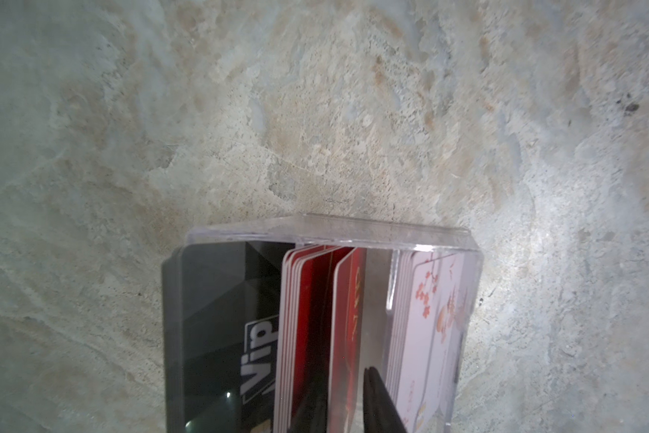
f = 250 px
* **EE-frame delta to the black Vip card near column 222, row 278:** Left: 38mm, then up: 42mm, then forward: 5mm
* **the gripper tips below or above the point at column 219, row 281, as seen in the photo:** Below
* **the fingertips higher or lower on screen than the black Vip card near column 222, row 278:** Lower
